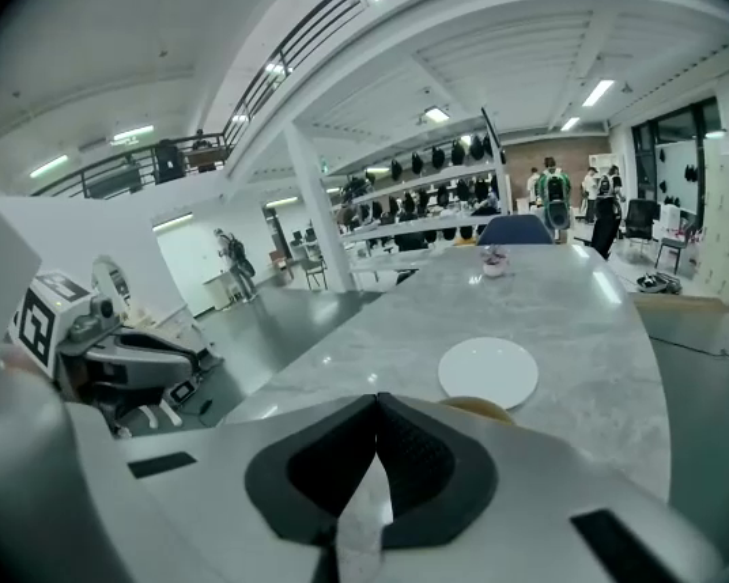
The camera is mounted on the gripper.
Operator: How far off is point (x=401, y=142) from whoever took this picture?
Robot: 1.71 meters
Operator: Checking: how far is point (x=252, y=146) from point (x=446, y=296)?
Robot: 3.77 meters
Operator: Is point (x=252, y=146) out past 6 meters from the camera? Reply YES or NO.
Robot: NO
